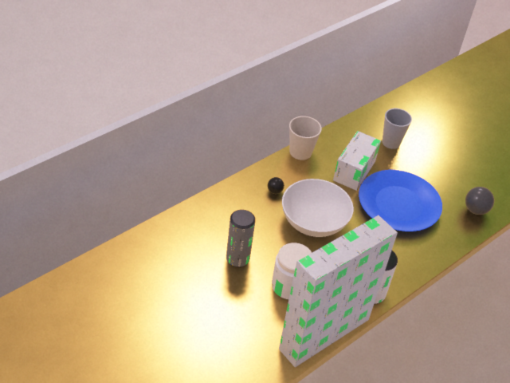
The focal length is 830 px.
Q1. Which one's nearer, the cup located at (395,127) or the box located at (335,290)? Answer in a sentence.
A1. Weighing the cup located at (395,127) against the box located at (335,290) for camera distance, the nearer is the box.

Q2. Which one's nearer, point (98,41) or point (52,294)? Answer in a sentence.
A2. Weighing point (98,41) against point (52,294) for camera distance, the nearer is point (52,294).

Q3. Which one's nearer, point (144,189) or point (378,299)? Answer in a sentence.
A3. Weighing point (144,189) against point (378,299) for camera distance, the nearer is point (378,299).

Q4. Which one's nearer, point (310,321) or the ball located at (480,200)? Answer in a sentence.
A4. Weighing point (310,321) against the ball located at (480,200) for camera distance, the nearer is point (310,321).

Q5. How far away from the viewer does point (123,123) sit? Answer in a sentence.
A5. The distance between the camera and point (123,123) comes out to 193 centimeters.

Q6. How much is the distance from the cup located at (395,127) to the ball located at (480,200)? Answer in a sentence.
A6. A straight line from the cup located at (395,127) to the ball located at (480,200) would be 28 centimeters long.

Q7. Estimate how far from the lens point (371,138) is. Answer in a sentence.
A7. The image puts point (371,138) at a depth of 202 centimeters.

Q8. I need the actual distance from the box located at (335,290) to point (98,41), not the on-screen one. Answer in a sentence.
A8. A straight line from the box located at (335,290) to point (98,41) would be 220 centimeters long.

